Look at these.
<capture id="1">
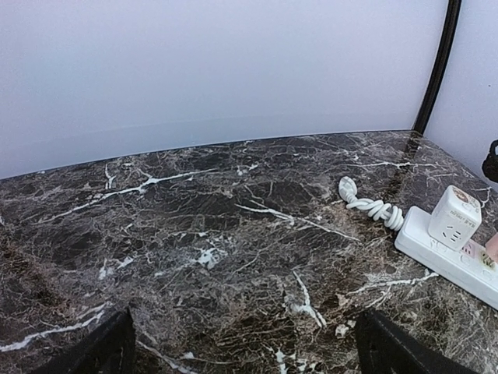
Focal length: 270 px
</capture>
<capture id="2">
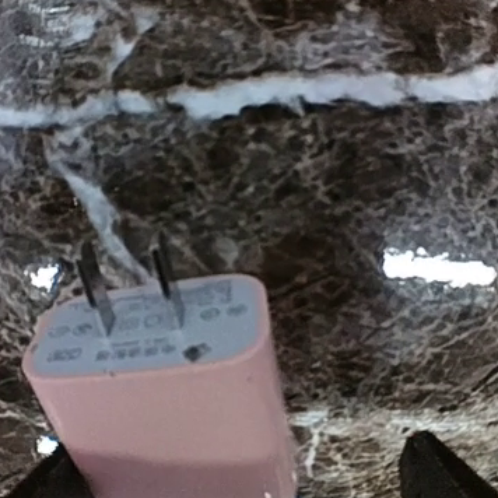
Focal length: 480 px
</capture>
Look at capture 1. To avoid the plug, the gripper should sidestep left.
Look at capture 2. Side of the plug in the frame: left.
